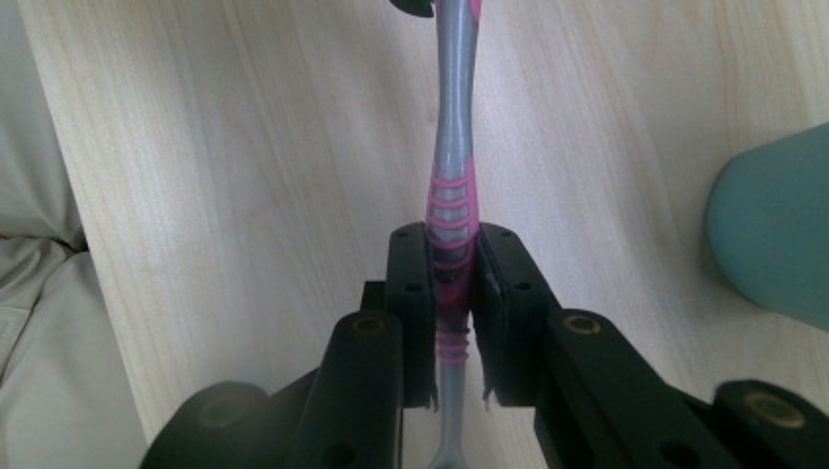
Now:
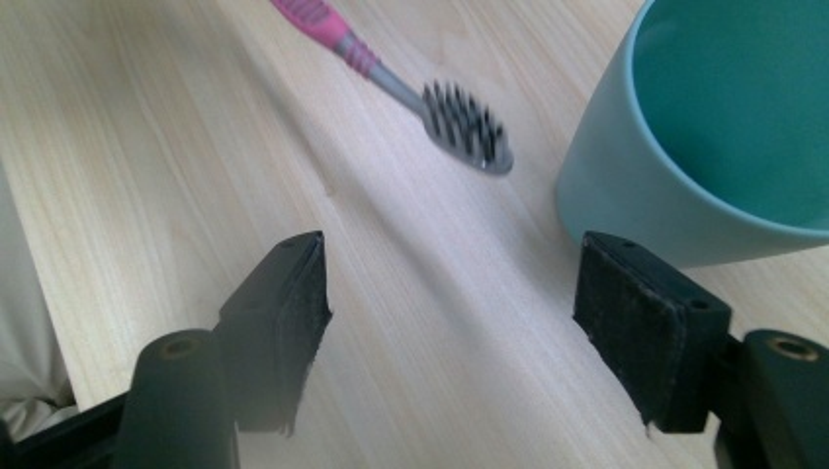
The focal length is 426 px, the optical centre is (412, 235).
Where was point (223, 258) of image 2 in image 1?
[287, 170]
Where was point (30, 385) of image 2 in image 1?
[44, 226]
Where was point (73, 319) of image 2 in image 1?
[99, 200]
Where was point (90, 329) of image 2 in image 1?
[120, 216]
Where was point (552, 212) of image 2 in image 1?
[699, 212]
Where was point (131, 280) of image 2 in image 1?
[172, 169]
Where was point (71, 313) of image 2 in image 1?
[97, 192]
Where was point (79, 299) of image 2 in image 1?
[107, 178]
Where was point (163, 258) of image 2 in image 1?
[212, 152]
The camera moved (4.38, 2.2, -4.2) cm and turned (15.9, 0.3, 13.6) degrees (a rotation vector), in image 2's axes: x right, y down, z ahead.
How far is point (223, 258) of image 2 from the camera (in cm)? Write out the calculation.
Same point in image 1: (287, 170)
Lens distortion: small
Corrected for the turn = (287, 170) rotated by (-15.9, -0.3, -13.6) degrees = (286, 320)
Shift in x = 286 - 223 = 63 px
Pixels from centre = 286 - 412 = -126 px
Depth = (focal length * move right - pixels from centre * move ahead) / shift = (426 * 4.38 - (-126) * (-4.2)) / 63 = (1865.88 - 529.2) / 63 = 1336.68 / 63 = 21.2 cm
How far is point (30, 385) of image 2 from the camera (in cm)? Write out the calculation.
Same point in image 1: (44, 226)
Lens distortion: small
Corrected for the turn = (44, 226) rotated by (-15.9, -0.3, -13.6) degrees = (40, 441)
Shift in y = 441 - 385 = 56 px
Pixels from centre = 441 - 235 = 206 px
Depth = (focal length * move down - pixels from centre * move ahead) / shift = (426 * 2.2 - 206 * (-4.2)) / 56 = (937.2 - (-865.2)) / 56 = 1802.4 / 56 = 32.2 cm
